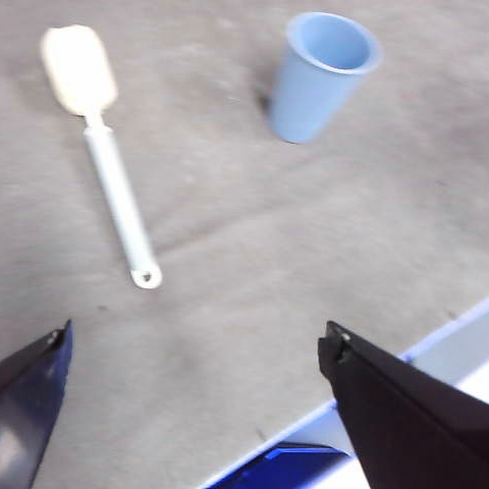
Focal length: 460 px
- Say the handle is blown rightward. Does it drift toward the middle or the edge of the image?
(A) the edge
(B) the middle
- B
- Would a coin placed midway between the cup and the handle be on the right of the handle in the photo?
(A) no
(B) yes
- B
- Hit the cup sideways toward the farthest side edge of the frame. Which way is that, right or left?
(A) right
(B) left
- B
